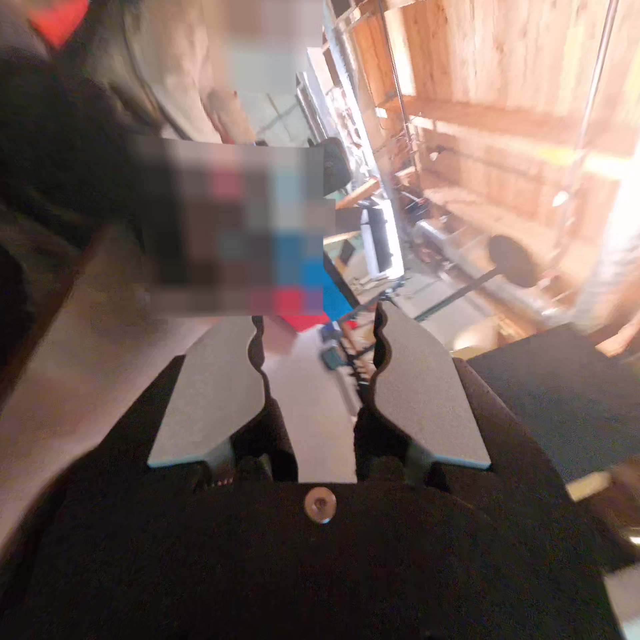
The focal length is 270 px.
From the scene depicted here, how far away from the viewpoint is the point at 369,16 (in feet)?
12.346

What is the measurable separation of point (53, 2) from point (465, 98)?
418.2 centimetres

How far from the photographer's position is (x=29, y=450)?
10.4 centimetres

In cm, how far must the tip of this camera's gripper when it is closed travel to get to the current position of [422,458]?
9.4

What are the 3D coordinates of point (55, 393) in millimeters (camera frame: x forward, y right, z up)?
(122, -120, -33)

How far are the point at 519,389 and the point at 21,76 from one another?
2.740 feet

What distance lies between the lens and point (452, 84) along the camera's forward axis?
340.6 centimetres

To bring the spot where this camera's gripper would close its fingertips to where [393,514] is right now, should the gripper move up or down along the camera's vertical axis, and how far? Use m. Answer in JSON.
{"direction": "down", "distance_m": 0.044}

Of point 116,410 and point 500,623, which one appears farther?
point 116,410

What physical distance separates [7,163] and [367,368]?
208.8 centimetres

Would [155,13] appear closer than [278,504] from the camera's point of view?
No

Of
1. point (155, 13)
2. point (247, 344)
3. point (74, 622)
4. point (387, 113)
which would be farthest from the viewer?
point (387, 113)

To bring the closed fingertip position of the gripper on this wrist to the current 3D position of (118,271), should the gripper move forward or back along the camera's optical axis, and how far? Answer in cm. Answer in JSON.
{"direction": "forward", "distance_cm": 5.6}

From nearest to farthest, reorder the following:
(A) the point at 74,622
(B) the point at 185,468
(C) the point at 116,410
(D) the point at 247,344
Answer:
(A) the point at 74,622 → (B) the point at 185,468 → (D) the point at 247,344 → (C) the point at 116,410

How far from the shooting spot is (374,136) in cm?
450.5

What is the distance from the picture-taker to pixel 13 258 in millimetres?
216

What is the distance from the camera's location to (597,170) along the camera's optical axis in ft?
6.927

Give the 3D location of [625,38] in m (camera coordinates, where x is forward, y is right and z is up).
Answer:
(1.855, 2.111, 1.947)

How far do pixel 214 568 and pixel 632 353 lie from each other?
10.486ft

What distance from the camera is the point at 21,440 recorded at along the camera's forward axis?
10.4cm

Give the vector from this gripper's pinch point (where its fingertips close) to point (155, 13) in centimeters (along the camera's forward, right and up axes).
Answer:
(48.1, -38.3, 70.6)

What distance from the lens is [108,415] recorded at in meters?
0.138

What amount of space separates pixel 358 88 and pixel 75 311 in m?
5.174

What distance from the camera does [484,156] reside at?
3.603 m

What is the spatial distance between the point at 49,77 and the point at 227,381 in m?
0.282

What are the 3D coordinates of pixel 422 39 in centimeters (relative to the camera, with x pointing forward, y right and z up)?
(341.5, 129.9, 356.4)

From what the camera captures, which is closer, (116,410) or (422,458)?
(422,458)
